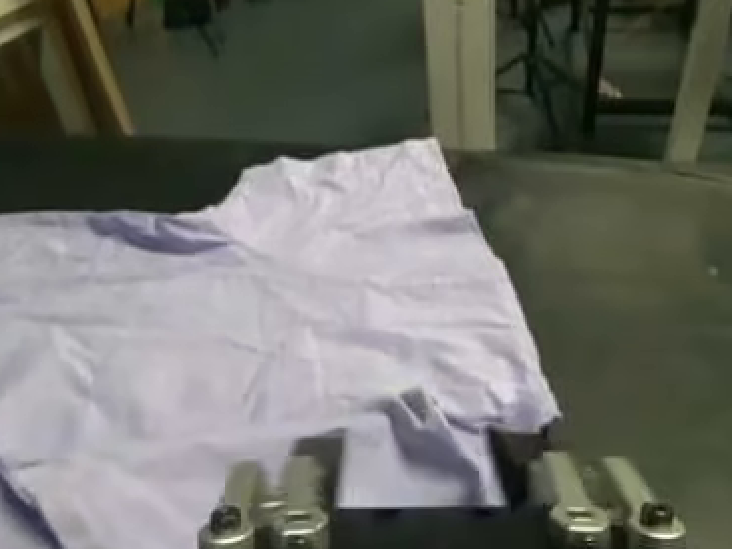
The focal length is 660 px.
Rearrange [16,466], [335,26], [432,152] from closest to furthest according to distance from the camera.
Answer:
[16,466] < [432,152] < [335,26]

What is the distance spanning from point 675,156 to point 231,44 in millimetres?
2474

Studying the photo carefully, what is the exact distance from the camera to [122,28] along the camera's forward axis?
3.603 meters

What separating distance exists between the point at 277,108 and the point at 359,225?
230.2 centimetres

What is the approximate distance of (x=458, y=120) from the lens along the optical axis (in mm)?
1149

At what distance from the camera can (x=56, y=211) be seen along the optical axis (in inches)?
18.66

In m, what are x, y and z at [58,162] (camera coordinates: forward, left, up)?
(0.544, 0.251, 0.092)

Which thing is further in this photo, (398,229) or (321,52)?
(321,52)

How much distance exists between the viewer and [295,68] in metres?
2.932

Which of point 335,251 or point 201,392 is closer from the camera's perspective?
point 201,392

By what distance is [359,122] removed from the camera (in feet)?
8.053

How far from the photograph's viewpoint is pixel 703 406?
0.291 m

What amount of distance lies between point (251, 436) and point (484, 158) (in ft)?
0.917

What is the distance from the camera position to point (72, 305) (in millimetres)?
395

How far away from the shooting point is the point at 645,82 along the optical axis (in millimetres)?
2465

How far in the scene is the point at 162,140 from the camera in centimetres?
55.9

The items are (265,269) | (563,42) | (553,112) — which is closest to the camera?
(265,269)

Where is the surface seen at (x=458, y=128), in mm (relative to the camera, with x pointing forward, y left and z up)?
(1158, -164, 258)

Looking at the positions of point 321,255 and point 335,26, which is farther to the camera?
point 335,26

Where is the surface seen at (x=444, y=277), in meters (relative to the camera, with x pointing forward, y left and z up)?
(0.381, -0.046, -0.002)

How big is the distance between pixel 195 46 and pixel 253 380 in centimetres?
326.8

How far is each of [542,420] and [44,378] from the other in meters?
0.256

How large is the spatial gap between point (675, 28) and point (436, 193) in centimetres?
291.7
